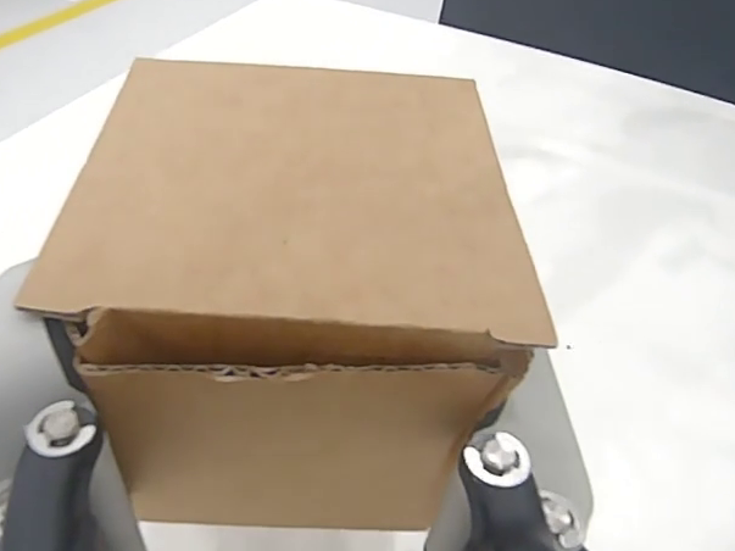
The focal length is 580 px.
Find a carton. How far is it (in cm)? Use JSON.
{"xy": [291, 294], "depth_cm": 9.4}
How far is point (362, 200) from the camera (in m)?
0.110
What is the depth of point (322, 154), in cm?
11.9
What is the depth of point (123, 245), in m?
0.100
